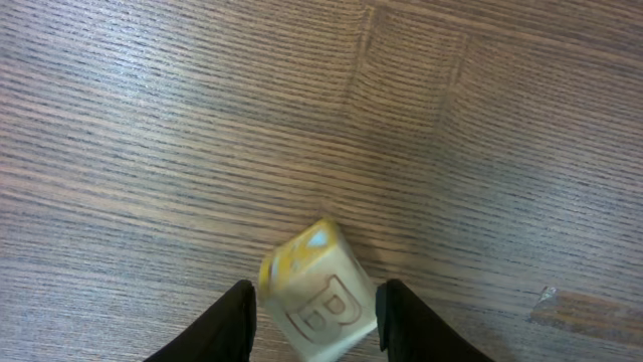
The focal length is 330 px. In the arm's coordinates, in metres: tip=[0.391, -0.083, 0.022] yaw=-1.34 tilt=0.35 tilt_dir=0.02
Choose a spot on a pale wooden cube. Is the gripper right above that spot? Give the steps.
Pale wooden cube: pixel (315, 285)
Going straight down, the gripper lands at: (316, 282)
Error right in the picture ≈ 0.000 m
Error up in the picture ≈ 0.000 m
Picture right, in the arm's axes = (cos(yaw), sin(yaw)) = (cos(-1.34), sin(-1.34)) = (0.229, -0.973)
Picture up, in the arm's axes = (-sin(yaw), cos(yaw)) = (0.973, 0.229)
Move = error right × picture right + error up × picture up = 0.000 × (0.229, -0.973) + 0.000 × (0.973, 0.229) = (0.000, 0.000) m
Target = tip + move = (0.391, -0.083) + (0.000, 0.000) = (0.391, -0.083) m
Distance to move = √(0.000² + 0.000²) = 0.000 m
Lined up (within 0.02 m)? 0.000 < 0.02, so yes
